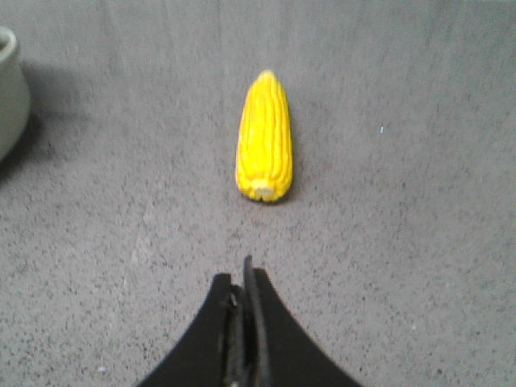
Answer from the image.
How far am I from the corn, measured at the fingertips, in metres? Answer in a sentence. The gap is 0.267 metres.
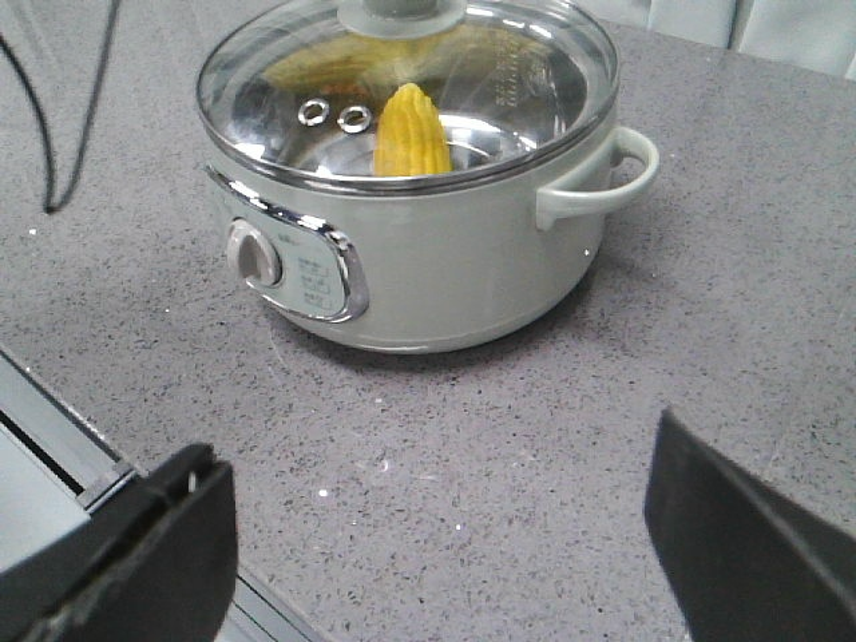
How far am I from the pot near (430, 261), measured at the fingertips, in metres? Answer in a sentence. The gap is 0.219 metres.
